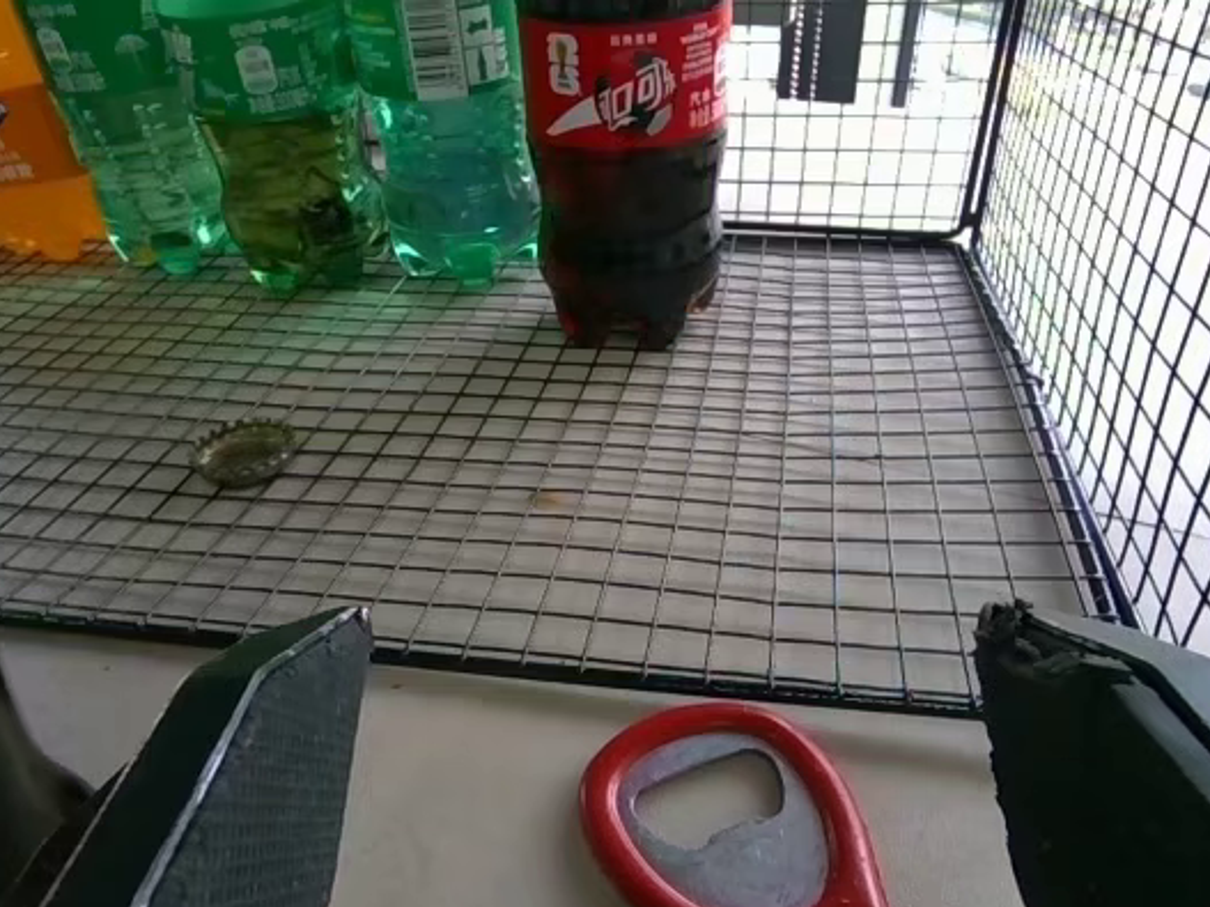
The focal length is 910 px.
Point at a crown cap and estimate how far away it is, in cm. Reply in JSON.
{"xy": [246, 451], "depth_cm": 25.5}
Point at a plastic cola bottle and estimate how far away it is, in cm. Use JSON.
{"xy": [627, 138], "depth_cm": 25.5}
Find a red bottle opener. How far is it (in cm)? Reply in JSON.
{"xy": [779, 887], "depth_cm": 14.7}
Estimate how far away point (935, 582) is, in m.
0.202
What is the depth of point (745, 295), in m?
0.330
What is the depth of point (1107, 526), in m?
0.211
